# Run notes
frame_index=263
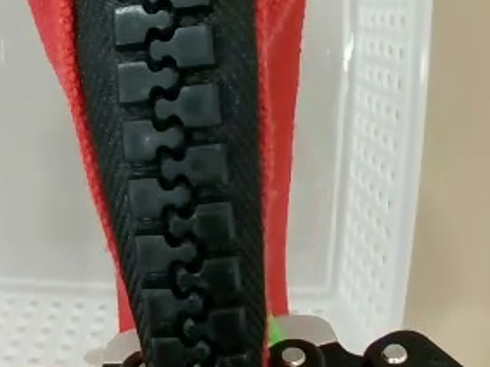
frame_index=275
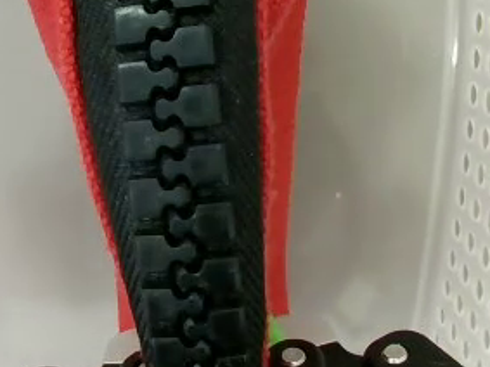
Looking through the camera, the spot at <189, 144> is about 72 mm away.
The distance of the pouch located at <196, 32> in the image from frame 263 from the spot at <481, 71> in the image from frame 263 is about 266 mm.
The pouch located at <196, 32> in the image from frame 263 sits 69 mm from the camera.
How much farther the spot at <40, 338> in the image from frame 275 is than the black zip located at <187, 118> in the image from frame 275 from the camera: 168 mm.
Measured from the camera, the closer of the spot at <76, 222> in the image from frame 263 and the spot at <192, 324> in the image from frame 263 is the spot at <192, 324> in the image from frame 263.
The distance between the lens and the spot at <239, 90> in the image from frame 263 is 73 mm.
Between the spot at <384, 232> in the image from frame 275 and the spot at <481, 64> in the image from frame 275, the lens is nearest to the spot at <481, 64> in the image from frame 275.
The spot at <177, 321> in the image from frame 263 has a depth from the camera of 81 mm.
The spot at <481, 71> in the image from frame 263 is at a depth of 301 mm.
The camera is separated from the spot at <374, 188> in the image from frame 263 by 266 mm.
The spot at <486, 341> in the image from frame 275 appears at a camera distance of 194 mm.
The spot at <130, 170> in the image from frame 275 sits 73 mm from the camera.
